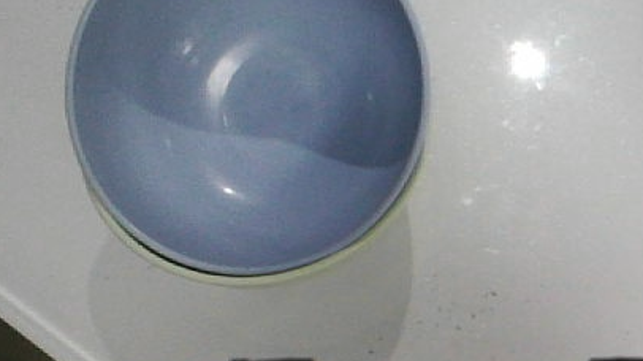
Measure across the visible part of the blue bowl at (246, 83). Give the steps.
True size ≈ 13.2 cm
Edge pixels: (72, 140), (417, 42)
Apparent size = sqrt((417 - 72)^2 + (140 - 42)^2) = 359 px
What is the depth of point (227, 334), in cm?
33.2
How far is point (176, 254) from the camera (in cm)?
28.6
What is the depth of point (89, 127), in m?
0.295
